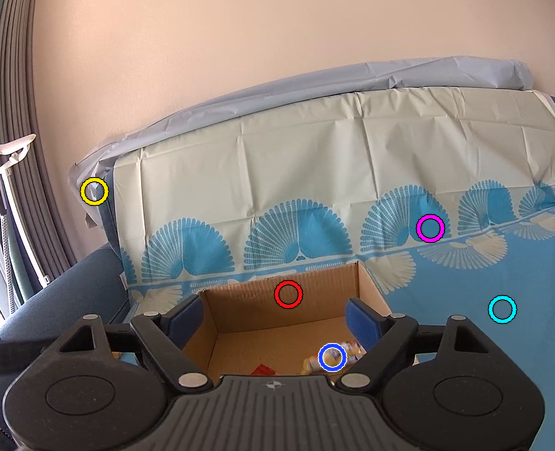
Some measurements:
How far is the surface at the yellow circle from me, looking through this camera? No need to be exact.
From the look of it, the surface at the yellow circle is 73 centimetres from the camera.
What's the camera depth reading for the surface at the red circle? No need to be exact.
In this image, the depth of the surface at the red circle is roughly 45 centimetres.
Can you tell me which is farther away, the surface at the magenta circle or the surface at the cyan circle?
From the camera's viewpoint, the farther of the surface at the magenta circle and the surface at the cyan circle is the surface at the magenta circle.
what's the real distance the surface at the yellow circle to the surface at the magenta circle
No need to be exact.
In the real scene, the surface at the yellow circle and the surface at the magenta circle are separated by 100 centimetres, point to point.
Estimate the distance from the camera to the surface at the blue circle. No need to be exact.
From the look of it, the surface at the blue circle is 34 centimetres from the camera.
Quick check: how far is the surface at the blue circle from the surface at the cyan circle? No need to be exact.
The distance separating the surface at the blue circle and the surface at the cyan circle is roughly 34 centimetres.
